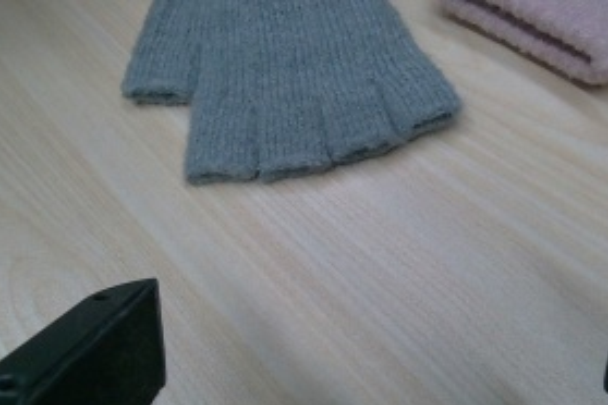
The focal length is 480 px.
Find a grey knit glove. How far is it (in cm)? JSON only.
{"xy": [310, 79], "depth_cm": 17.1}
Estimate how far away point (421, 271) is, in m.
0.140
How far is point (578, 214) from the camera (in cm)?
14.5
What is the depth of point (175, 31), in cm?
18.3
